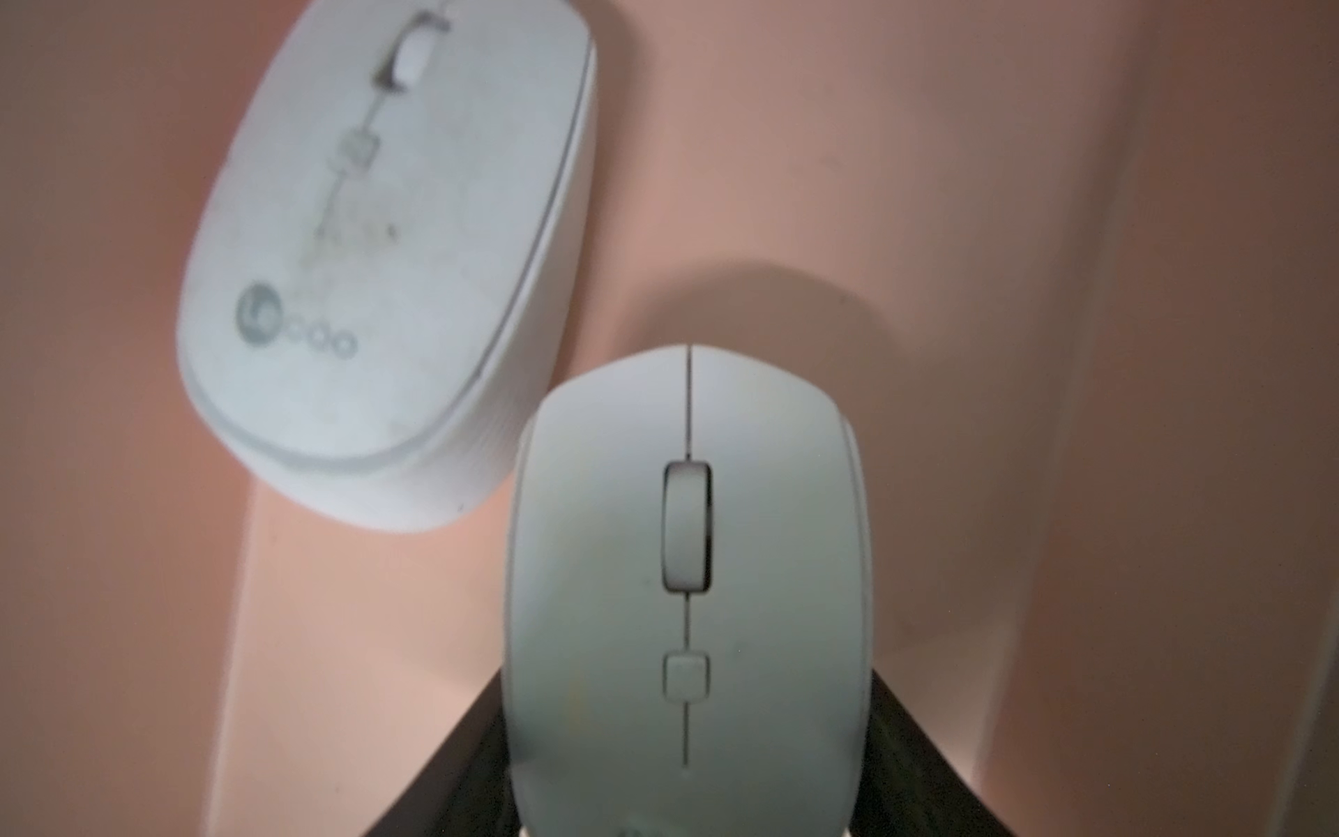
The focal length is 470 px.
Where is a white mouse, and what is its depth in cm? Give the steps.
Location: (690, 623)
Edge pixels: (507, 591), (870, 591)
Size in the image = 870 - 507 = 363 px
Real size ≈ 5.4 cm
Distance = focal length * real size / size in the image = 470 * 5.4 / 363 = 7.0 cm
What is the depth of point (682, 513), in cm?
6.9
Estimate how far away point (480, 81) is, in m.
0.076
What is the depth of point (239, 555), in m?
0.106
